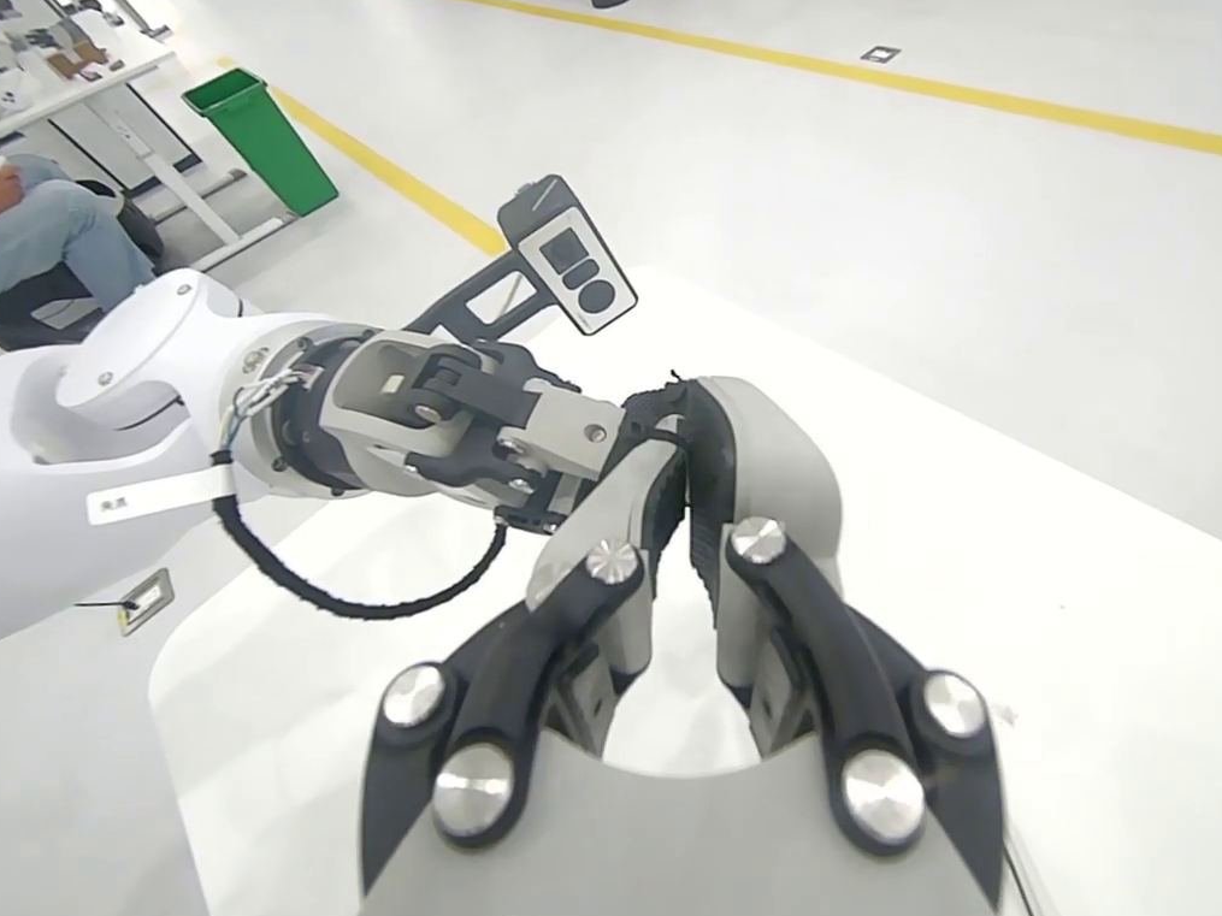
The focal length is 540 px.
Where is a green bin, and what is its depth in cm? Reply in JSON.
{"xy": [237, 101], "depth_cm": 200.2}
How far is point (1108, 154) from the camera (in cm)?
158.8
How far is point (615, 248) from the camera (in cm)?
181.3
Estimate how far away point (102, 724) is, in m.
1.21
